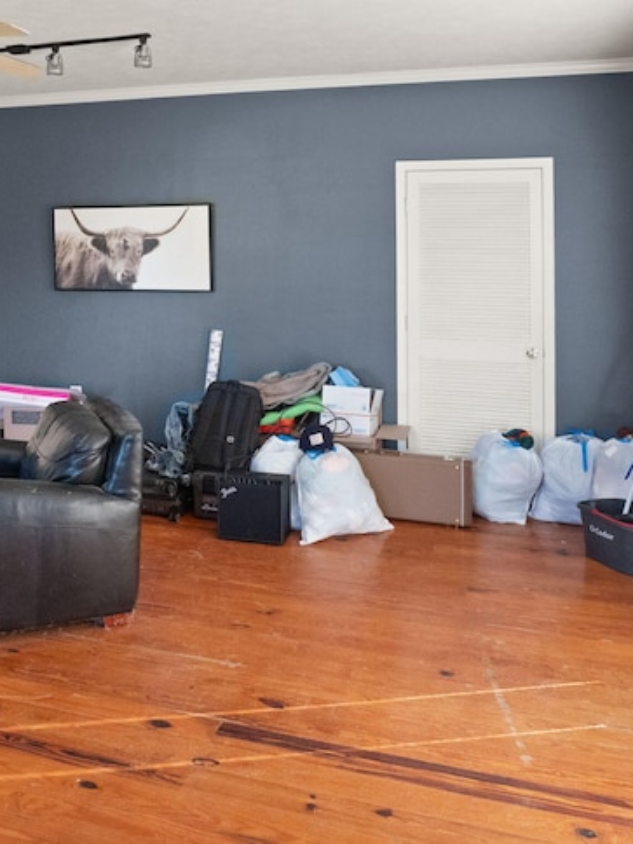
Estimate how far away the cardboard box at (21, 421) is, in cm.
583.2
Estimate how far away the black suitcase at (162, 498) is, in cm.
506.6
